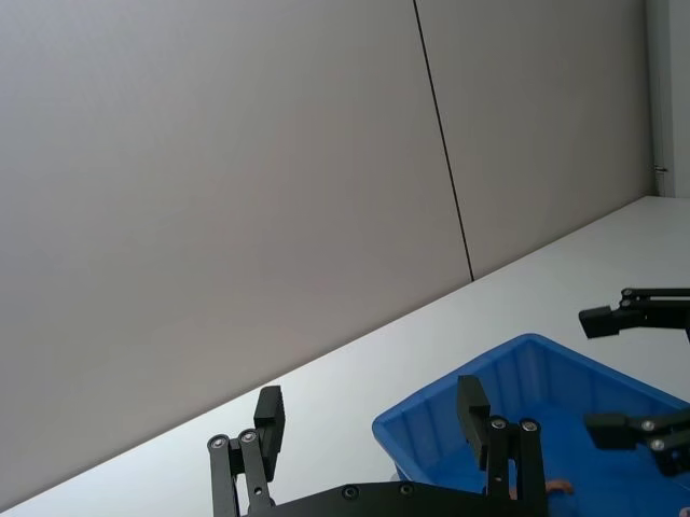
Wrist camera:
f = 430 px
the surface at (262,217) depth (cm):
53.0
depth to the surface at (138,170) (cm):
46.6
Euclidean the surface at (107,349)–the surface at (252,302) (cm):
17.3
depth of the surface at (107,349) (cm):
48.5
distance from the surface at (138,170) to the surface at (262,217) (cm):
14.8
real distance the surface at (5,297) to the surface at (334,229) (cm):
37.2
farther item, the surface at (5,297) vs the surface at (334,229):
surface at (334,229)
